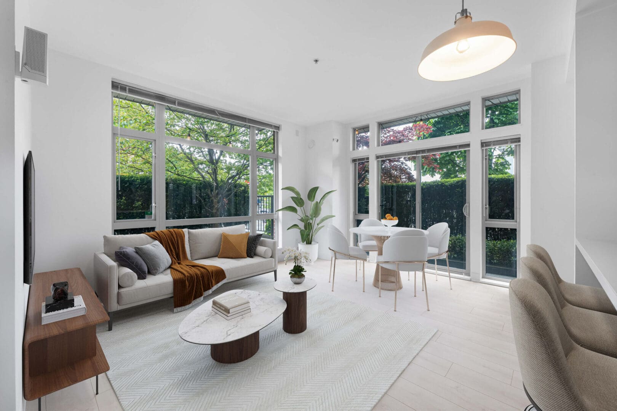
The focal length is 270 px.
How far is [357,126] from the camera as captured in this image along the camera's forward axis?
553 centimetres

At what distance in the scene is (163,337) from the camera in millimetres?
2395

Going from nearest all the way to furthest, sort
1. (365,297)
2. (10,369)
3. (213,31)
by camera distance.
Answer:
(10,369), (213,31), (365,297)

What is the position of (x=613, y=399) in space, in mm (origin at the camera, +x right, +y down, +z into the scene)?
(926, 589, 827)

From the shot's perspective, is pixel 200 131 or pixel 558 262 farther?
pixel 200 131

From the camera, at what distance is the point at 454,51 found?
5.16 ft

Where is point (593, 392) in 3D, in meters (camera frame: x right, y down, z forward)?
(0.90, 0.59, 0.86)

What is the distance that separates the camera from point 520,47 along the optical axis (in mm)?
2846

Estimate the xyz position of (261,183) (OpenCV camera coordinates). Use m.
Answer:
(-0.89, -0.41, 5.14)

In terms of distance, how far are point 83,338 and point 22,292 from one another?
45cm

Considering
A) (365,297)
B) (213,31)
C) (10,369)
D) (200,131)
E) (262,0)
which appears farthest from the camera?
(200,131)

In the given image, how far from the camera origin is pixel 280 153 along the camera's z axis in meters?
5.36

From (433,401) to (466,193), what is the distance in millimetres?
3307

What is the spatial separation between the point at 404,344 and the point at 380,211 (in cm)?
317

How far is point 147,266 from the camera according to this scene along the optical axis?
2.96 metres

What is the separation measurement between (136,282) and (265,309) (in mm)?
1427

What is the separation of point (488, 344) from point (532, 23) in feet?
9.34

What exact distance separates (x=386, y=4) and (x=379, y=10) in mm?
77

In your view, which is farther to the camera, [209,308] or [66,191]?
[66,191]

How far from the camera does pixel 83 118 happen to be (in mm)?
3057

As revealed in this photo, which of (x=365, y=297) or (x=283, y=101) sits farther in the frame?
(x=283, y=101)

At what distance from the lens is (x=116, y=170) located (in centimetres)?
341

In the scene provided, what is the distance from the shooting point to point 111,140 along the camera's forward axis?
3.29m
